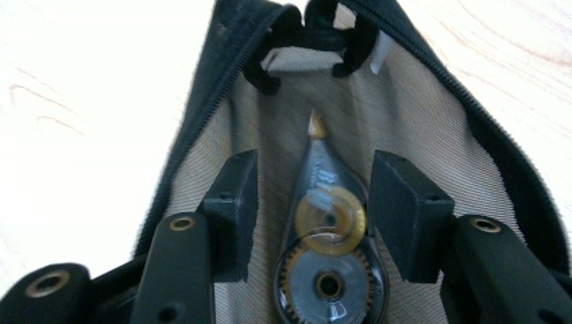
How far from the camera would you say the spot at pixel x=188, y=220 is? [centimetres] I'd estimate 7.0 centimetres.
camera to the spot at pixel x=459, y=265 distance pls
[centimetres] Approximately 6.4 centimetres.
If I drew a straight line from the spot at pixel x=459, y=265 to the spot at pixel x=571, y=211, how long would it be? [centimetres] Approximately 12.4 centimetres.
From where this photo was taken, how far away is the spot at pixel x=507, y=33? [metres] Somewhere near 0.166 metres.
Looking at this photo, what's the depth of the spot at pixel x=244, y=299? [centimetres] Roughly 13.7 centimetres from the viewpoint.
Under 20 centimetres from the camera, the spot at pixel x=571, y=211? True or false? True.
